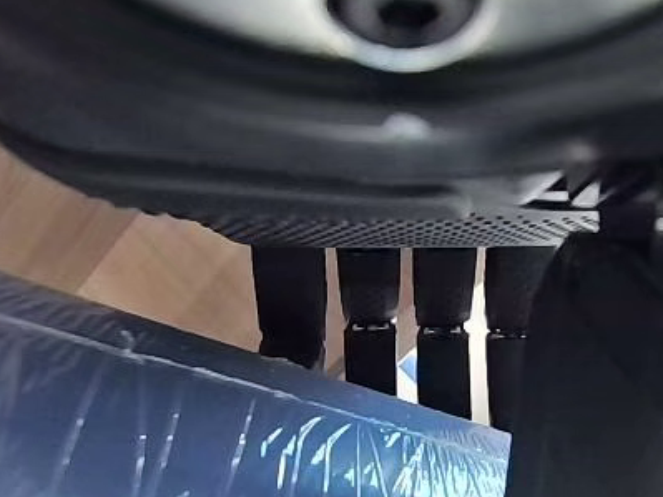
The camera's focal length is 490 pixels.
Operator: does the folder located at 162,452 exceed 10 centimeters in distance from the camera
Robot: no
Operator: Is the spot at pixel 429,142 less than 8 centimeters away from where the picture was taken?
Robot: yes
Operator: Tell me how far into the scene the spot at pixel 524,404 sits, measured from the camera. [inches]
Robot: It's 2.5 inches away.
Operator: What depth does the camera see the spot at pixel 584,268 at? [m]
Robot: Around 0.055 meters.
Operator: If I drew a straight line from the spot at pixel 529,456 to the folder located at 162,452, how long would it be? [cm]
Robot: Somewhere around 5.2 centimeters.
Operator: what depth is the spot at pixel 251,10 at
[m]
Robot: 0.047 meters, roughly.
